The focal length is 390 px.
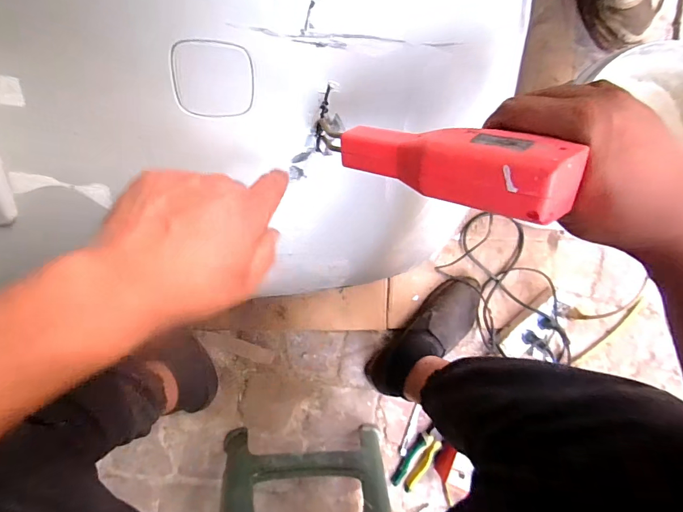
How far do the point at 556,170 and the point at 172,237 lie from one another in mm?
224

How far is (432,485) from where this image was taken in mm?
829

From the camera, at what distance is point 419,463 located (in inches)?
31.17

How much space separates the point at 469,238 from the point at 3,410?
73.4 centimetres

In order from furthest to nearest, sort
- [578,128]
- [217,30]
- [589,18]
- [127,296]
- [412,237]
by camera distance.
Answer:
[589,18] > [412,237] > [217,30] > [578,128] > [127,296]

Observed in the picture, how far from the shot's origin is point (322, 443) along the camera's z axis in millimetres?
780

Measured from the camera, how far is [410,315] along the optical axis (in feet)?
2.514

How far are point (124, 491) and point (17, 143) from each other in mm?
713

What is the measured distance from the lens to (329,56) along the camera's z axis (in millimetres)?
320

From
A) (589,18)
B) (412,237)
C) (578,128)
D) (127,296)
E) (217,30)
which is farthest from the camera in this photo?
(589,18)

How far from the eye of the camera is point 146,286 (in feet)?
0.686

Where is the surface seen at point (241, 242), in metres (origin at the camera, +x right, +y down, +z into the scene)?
(-0.066, -0.009, 0.250)

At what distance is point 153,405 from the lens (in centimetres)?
49.9

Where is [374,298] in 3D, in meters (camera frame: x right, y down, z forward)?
(0.063, 0.082, 0.750)

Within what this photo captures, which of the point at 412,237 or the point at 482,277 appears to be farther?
the point at 482,277

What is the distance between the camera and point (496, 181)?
0.241 m

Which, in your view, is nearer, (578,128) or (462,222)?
(578,128)

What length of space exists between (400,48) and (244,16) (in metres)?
0.130

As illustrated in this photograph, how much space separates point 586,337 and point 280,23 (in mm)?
877

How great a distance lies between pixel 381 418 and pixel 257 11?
28.90 inches

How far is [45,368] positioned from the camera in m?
0.175

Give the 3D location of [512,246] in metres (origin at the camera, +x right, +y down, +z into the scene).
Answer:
(0.338, -0.019, 0.783)

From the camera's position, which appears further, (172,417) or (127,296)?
(172,417)
